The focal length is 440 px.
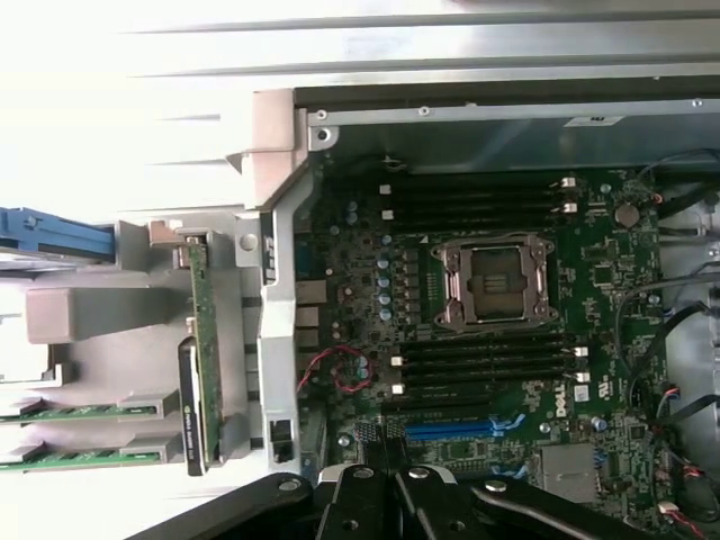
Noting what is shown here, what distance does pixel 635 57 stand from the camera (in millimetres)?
393

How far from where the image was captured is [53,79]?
0.378 metres

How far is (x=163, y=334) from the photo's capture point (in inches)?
14.44

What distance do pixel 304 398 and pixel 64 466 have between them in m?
0.195

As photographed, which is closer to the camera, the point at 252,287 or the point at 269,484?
the point at 269,484

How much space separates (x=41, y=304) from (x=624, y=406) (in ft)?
1.375

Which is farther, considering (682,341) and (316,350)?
(682,341)

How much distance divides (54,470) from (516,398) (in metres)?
0.389

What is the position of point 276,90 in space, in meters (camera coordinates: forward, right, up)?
(0.211, -0.040, 0.088)

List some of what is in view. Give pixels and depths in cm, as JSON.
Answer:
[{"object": "CPU socket", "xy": [495, 280], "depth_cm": 36.0}, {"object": "motherboard", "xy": [360, 259], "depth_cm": 36.0}]

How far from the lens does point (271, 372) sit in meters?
0.208

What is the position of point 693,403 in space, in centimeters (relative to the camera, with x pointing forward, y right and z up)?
(34.3, 26.2, -10.0)

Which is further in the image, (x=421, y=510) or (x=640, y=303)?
(x=640, y=303)

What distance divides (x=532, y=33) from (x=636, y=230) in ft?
0.642

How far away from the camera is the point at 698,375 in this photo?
0.379 m

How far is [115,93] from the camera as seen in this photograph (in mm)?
379

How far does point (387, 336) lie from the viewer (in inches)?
14.16

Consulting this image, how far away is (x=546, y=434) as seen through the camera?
0.362m
